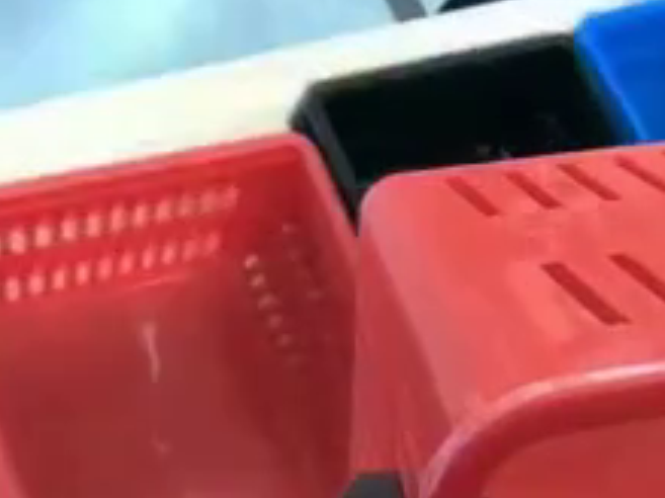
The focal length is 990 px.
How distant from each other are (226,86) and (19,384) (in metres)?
0.14

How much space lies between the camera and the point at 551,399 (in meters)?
0.07

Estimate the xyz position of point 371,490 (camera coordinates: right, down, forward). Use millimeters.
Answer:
(4, 24, 98)

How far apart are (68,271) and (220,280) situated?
2.01 inches

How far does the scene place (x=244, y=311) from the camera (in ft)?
1.05

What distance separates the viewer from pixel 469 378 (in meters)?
0.08

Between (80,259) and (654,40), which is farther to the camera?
(654,40)

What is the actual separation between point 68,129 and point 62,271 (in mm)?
67

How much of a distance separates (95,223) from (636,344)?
21.6 cm

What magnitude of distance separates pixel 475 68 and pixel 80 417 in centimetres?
16.7

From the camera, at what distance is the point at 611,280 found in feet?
0.30

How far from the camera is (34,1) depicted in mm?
1505

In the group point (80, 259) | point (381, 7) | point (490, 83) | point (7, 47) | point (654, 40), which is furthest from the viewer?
point (381, 7)

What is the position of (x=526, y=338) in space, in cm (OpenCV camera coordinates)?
(1.6, 0.8, 8.2)

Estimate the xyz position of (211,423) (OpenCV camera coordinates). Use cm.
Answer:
(-3.8, 5.5, 30.3)

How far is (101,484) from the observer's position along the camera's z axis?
28.3cm

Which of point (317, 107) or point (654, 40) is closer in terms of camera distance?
point (317, 107)

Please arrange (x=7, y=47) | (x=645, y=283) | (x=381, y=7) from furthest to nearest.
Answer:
(x=381, y=7)
(x=7, y=47)
(x=645, y=283)

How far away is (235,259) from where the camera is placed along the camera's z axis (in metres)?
0.32

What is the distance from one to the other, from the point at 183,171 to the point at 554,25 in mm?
237

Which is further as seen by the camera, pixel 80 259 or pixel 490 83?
pixel 490 83

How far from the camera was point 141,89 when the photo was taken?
1.157ft

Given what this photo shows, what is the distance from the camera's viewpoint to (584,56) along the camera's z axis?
348 mm
